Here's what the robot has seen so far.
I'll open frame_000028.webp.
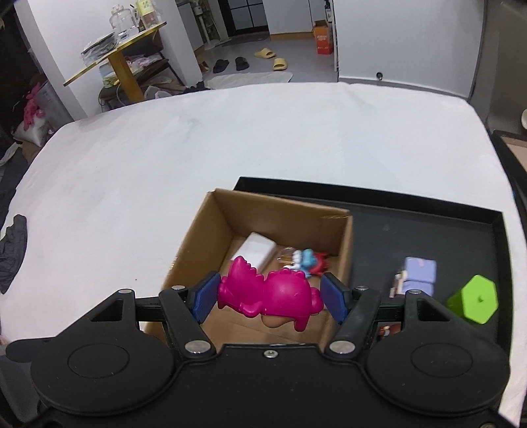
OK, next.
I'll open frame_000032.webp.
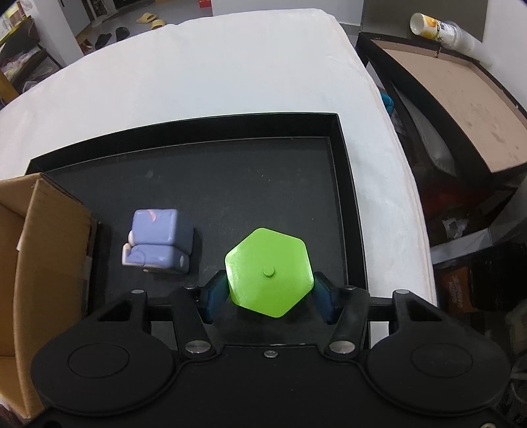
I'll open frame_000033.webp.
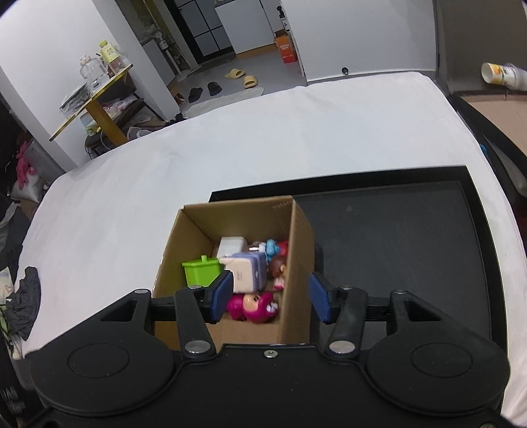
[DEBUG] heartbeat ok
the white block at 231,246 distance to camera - 328 mm
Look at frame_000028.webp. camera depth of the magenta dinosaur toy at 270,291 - 124 mm
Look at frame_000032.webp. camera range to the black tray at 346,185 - 194 mm
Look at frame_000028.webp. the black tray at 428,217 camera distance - 293 mm
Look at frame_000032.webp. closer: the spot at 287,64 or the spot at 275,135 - The spot at 275,135
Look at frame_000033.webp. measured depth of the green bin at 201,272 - 267 mm
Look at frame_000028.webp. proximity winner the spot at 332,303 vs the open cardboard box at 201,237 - The spot at 332,303
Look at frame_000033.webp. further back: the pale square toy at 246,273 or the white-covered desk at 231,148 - The white-covered desk
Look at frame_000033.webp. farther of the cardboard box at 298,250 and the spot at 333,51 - The spot at 333,51
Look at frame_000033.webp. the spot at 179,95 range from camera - 1992 mm
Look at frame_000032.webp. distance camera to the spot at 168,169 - 227 mm
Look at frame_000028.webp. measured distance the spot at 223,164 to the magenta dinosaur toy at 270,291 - 354 mm
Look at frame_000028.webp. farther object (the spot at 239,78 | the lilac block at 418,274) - The spot at 239,78
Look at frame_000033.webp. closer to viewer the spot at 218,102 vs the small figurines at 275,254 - The small figurines at 275,254
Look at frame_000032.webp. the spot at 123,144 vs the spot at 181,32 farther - The spot at 181,32
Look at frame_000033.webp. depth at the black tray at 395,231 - 291 mm
